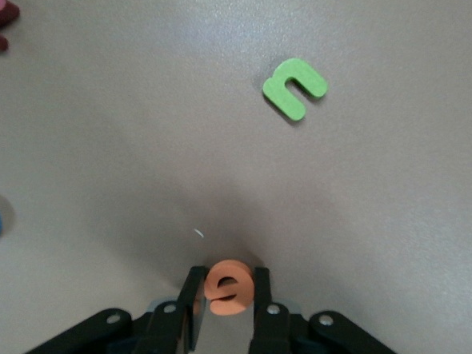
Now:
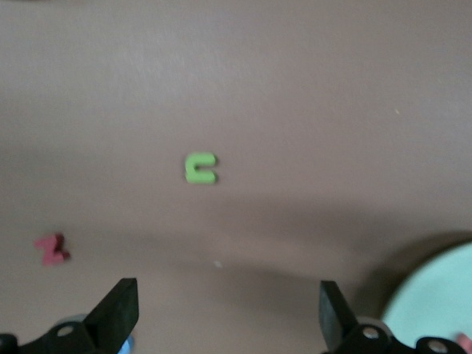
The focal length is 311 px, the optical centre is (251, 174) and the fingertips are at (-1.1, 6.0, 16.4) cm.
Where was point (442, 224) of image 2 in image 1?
out of view
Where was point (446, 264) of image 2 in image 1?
out of view
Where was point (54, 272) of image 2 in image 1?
out of view
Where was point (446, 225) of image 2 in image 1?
out of view
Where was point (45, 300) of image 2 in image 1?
out of view
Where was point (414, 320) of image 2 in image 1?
out of view
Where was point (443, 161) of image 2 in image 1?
out of view
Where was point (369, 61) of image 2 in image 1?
out of view
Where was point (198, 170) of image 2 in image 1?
[288, 88]
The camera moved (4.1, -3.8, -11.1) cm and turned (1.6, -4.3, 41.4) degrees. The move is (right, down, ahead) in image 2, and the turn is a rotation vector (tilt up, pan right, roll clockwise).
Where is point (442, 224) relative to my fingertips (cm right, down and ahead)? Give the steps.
In image 1: out of view, so can't triangulate
Depth by eye ~ 25.5 cm
Right of the camera ~ 15.9 cm
Down from the camera ~ 4.1 cm
Offset = (right, down, depth) - fingertips = (15.9, 4.1, 25.5) - (-1.1, 6.0, 16.4) = (17.0, -1.9, 9.1) cm
Between the fingers? no
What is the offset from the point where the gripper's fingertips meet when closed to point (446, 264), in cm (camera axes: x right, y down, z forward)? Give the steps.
In image 1: out of view, so can't triangulate
Depth by eye ~ 24.8 cm
Right of the camera ~ 15.8 cm
Down from the camera ~ 7.2 cm
Offset = (right, down, depth) - fingertips = (15.8, 7.2, 24.8) - (-1.1, 6.0, 16.4) = (16.9, 1.2, 8.4) cm
Between the fingers? no
